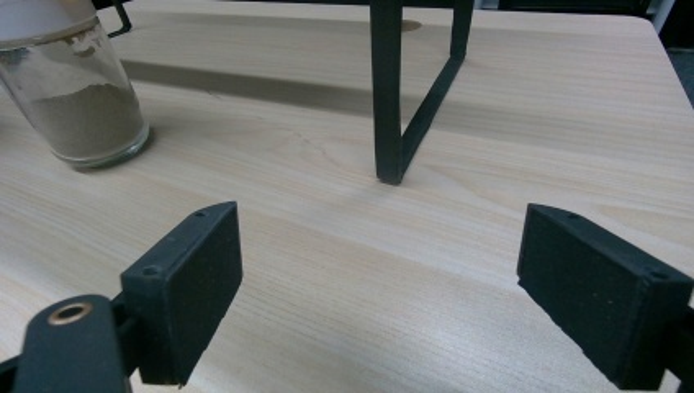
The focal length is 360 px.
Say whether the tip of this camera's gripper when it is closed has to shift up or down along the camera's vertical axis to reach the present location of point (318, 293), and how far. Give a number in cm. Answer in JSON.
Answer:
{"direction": "down", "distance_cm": 2.1}

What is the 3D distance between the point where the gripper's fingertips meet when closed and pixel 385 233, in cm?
1.6

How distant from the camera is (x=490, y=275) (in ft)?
0.36

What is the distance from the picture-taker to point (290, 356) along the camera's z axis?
0.10m

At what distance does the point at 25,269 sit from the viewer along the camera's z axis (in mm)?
126

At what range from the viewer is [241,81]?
0.810 feet

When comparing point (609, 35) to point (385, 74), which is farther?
point (609, 35)

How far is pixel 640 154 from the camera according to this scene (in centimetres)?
15.1

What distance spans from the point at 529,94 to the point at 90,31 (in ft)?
0.71

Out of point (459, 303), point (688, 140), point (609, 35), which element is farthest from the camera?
point (609, 35)

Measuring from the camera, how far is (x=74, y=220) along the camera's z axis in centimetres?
14.5

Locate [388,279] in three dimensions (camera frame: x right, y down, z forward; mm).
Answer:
(14, 26, 112)

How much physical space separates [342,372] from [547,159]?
12.4 cm

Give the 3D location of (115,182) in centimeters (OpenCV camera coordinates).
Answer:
(-10.7, -0.7, 16.4)

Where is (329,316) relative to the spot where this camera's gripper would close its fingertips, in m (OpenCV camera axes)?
(-0.014, 0.026, -0.009)

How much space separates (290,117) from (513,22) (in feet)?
0.76

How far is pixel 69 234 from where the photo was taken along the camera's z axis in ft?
0.45

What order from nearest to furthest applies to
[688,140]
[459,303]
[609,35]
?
1. [459,303]
2. [688,140]
3. [609,35]

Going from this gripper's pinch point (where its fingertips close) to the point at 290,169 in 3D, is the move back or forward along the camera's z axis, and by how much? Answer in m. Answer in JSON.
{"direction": "forward", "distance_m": 0.049}

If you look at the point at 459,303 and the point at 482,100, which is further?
the point at 482,100

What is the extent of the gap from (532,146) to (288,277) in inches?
4.86

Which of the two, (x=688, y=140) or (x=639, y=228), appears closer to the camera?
(x=639, y=228)

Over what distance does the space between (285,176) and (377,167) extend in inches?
1.67

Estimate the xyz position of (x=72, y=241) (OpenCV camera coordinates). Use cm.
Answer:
(-10.4, 1.7, 13.5)

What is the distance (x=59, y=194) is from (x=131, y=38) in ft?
0.89

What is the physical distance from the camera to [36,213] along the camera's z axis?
0.491 feet

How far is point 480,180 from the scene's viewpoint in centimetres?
14.5
